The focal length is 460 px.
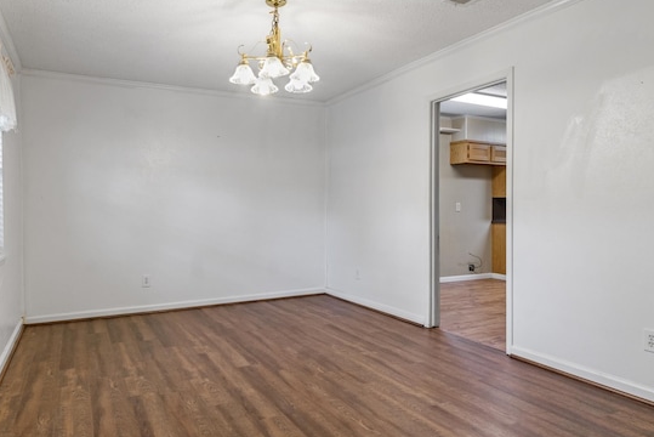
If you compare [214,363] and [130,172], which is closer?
[214,363]

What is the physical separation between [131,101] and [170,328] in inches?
99.1

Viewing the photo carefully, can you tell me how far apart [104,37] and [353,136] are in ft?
9.53

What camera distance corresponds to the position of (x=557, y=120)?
3.22 meters

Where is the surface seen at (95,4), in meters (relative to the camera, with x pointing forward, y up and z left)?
(3.04, 1.47, 1.59)

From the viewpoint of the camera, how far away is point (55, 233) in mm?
4589

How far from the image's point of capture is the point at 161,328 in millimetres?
4376

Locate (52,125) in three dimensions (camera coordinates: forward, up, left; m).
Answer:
(4.55, 0.96, 2.83)

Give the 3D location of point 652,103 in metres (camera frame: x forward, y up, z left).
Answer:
(2.74, 0.67, -1.88)

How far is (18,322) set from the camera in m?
4.15

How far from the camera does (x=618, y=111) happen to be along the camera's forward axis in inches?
114

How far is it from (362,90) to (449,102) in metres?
1.36

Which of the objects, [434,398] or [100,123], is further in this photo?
[100,123]

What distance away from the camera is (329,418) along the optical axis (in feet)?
8.30

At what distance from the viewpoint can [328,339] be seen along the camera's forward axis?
4042mm

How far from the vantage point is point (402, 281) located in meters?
4.76

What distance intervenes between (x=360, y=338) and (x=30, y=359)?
268 centimetres

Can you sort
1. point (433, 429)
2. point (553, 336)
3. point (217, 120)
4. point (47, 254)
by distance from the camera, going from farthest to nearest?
1. point (217, 120)
2. point (47, 254)
3. point (553, 336)
4. point (433, 429)

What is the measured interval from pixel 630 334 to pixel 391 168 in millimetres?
2638

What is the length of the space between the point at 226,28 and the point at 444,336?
320cm

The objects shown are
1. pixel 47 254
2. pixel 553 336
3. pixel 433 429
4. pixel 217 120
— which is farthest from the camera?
pixel 217 120

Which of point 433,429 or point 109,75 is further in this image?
point 109,75

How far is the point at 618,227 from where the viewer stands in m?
2.89
